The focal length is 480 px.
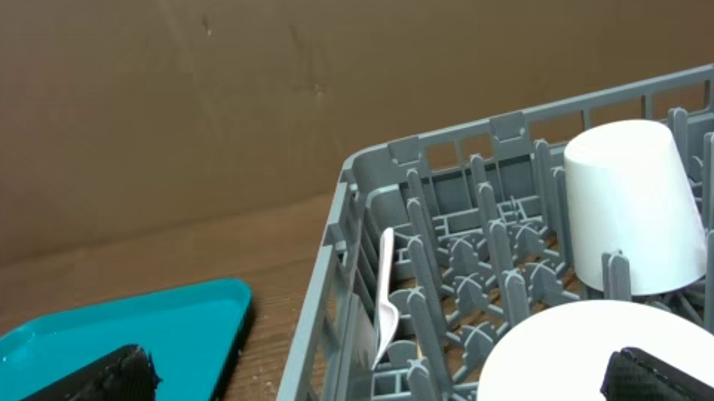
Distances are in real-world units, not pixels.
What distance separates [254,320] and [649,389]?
1.324ft

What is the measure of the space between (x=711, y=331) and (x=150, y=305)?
0.481 metres

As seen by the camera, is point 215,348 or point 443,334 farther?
point 215,348

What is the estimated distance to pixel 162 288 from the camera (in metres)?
0.555

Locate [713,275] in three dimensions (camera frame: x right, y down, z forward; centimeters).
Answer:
(18.4, 3.9, 23.9)

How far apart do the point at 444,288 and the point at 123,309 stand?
0.344 metres

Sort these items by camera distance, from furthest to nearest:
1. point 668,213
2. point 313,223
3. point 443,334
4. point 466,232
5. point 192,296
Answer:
point 313,223
point 192,296
point 466,232
point 443,334
point 668,213

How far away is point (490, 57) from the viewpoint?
21.52 inches

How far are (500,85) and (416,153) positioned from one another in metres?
0.182

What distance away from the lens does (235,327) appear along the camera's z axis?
42.1 centimetres

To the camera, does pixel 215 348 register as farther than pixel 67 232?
No

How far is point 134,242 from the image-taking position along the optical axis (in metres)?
0.707

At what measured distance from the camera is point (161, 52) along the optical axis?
1.954 feet

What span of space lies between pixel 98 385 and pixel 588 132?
0.284 m

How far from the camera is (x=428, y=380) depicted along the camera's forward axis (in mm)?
214

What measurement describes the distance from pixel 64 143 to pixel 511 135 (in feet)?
1.951

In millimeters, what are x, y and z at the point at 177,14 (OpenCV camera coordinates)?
(-210, -219, 571)

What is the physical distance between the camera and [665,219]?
0.829 ft

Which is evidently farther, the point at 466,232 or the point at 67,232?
the point at 67,232

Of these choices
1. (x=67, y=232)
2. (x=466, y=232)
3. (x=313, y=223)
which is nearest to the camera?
(x=466, y=232)

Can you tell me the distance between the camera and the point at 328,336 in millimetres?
273

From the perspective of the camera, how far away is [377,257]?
1.406ft

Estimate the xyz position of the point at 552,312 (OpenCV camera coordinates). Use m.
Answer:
(0.090, 0.051, 0.217)
